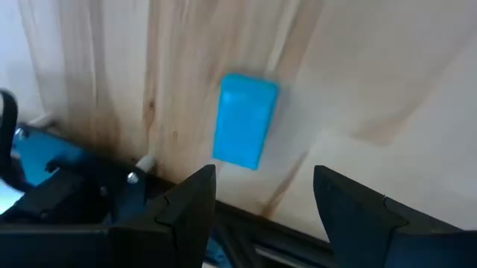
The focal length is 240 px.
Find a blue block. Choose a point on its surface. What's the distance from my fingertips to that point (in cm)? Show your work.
Where the fingertips would meet: at (262, 178), depth ≈ 11.0 cm
Blue block: at (244, 121), depth ≈ 16.6 cm
Ahead = object depth − fingertip depth = 16.6 − 11.0 = 5.6 cm
Right of the fingertips ≈ -0.7 cm
Down from the fingertips ≈ -2.9 cm
Straight-line distance = √(ahead² + right² + down²) = √(5.6² + (-0.7)² + (-2.9)²) = 6.3 cm
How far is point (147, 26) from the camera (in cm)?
16.1
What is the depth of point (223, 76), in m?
0.17
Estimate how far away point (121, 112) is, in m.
0.20
